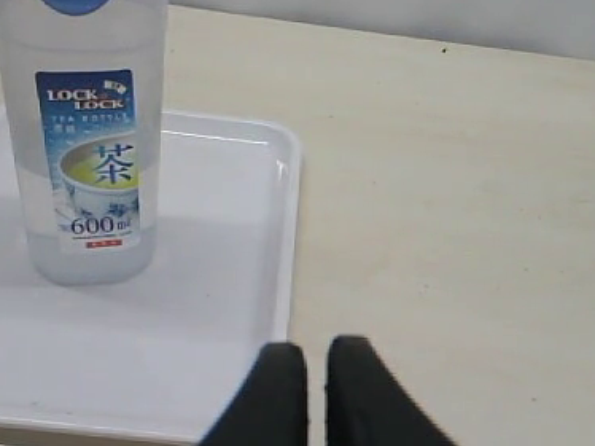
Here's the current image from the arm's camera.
What's the depth to the spot at pixel [298, 140] in centimeters?
Answer: 50.7 centimetres
The spot at pixel [42, 207] is how far from the camera in centimeters?
Answer: 35.3 centimetres
Which sits in front relative to the camera, the spot at pixel [37, 424] or the spot at pixel [379, 442]?
Answer: the spot at pixel [379, 442]
please estimate depth for the spot at pixel [430, 110]
[centimeters]
Answer: 59.4 centimetres
If you stretched a string from the spot at pixel [42, 207] straight to the spot at pixel [379, 442], how long would it be in centimeters?
Answer: 29.8 centimetres
Give me the range from the camera to the spot at pixel [395, 69]. [centimeters]
Answer: 64.7 centimetres
